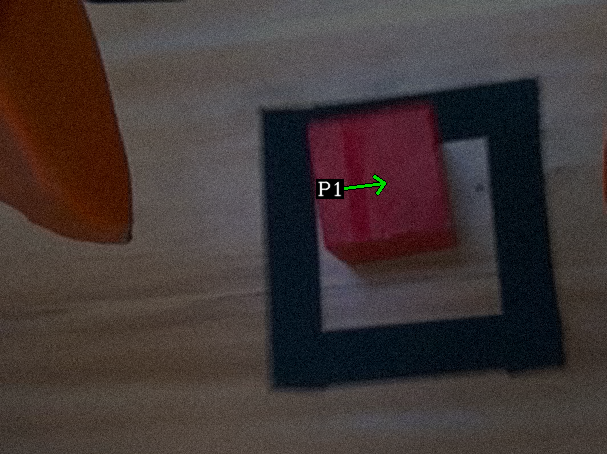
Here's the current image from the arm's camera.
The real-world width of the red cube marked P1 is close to 4.2 centimetres.
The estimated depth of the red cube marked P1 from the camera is 28.3 centimetres.
